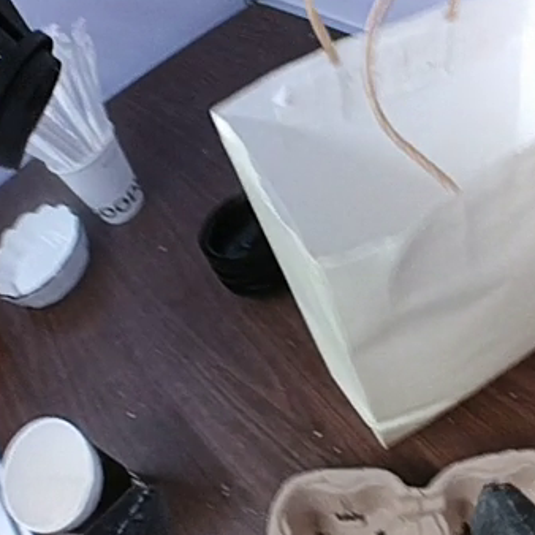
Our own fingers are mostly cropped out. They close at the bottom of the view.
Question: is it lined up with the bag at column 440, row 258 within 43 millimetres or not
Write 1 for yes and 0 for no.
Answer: 0

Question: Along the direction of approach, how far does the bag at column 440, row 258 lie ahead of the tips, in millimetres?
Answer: Around 143 millimetres forward.

